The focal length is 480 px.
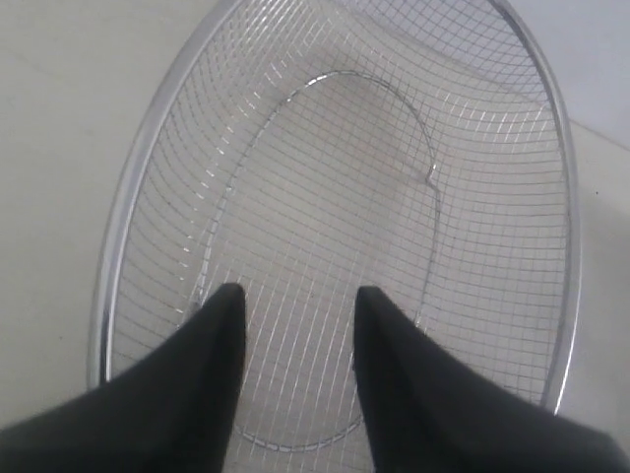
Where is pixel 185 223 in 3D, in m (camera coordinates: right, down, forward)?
(-0.060, 0.004, 0.230)

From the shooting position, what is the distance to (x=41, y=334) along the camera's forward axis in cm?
19.7

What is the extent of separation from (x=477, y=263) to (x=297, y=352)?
133 mm

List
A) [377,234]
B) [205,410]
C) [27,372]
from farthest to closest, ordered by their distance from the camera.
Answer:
[377,234] > [27,372] > [205,410]

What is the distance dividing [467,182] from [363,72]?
0.098 m

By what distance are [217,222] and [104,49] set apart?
0.100m

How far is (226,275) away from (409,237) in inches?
4.49

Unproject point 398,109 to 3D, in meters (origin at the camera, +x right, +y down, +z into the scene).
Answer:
(0.054, -0.066, 0.309)

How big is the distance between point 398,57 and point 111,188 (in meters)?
0.200

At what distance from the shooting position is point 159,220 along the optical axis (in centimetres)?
22.2

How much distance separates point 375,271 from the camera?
27.5 centimetres

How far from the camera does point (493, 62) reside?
33.2cm

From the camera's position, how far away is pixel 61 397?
0.193 meters

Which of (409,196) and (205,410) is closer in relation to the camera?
(205,410)

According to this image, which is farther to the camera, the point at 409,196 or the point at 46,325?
the point at 409,196

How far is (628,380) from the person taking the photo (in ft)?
1.103

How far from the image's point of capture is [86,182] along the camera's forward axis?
0.717 ft

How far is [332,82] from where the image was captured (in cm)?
29.3

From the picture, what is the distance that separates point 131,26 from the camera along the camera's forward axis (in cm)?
24.9

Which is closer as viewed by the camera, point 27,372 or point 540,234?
point 27,372

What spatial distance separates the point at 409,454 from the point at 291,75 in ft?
0.805

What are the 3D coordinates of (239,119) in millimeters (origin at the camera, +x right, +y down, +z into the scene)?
(-38, -49, 255)

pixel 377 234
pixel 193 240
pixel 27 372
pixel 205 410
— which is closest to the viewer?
pixel 205 410
